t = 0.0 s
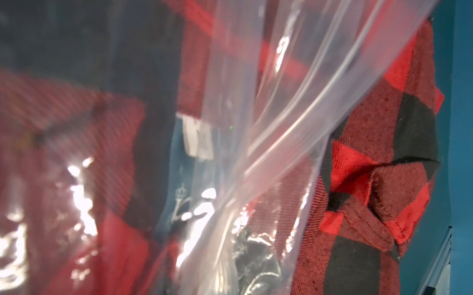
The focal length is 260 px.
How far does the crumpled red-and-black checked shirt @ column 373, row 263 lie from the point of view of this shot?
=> 0.159 metres
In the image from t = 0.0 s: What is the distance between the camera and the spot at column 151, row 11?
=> 0.066 metres
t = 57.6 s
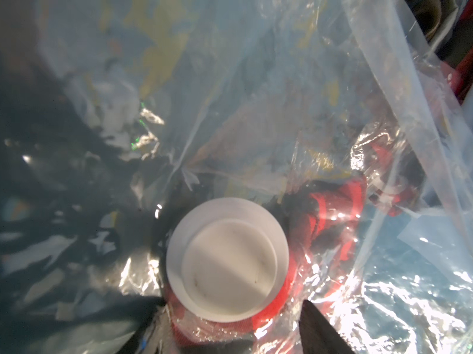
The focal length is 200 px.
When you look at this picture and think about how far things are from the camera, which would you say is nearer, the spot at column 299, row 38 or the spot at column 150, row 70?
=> the spot at column 150, row 70
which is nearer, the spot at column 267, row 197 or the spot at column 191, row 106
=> the spot at column 191, row 106
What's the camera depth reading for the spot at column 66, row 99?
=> 0.062 metres
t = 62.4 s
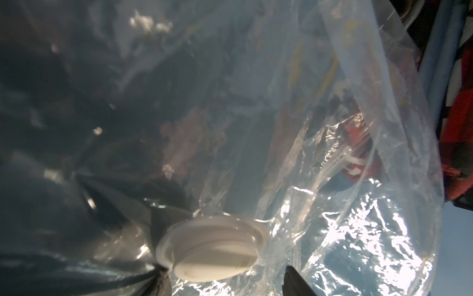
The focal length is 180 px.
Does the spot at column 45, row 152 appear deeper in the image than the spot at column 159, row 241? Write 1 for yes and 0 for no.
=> 0
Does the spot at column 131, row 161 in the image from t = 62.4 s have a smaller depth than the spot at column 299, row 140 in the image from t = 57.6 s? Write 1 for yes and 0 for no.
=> 1
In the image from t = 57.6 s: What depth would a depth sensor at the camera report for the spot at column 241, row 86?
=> 0.085 metres
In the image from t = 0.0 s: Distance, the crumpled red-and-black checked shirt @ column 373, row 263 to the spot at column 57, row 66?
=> 0.178 metres
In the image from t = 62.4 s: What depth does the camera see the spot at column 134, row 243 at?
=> 0.072 metres
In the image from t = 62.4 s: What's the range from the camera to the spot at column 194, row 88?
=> 0.068 metres
